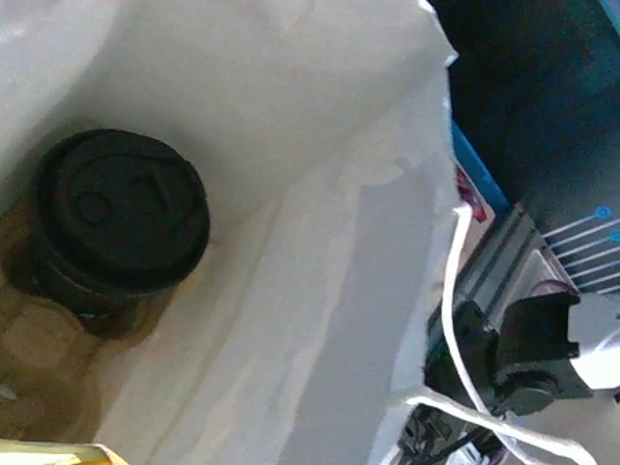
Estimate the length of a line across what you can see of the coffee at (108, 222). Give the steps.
Real size: about 8.0 cm
Edges: (33, 222), (209, 222)
Size in the image = 209 - 33 = 176 px
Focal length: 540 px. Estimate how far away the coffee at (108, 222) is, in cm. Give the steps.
Distance from the camera = focal length * real size / size in the image = 540 * 8.0 / 176 = 24.5 cm
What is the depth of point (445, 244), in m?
0.167
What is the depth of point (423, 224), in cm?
17.6
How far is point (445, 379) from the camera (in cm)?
50.1
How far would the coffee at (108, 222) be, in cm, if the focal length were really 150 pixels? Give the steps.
Distance from the camera = focal length * real size / size in the image = 150 * 8.0 / 176 = 6.8 cm
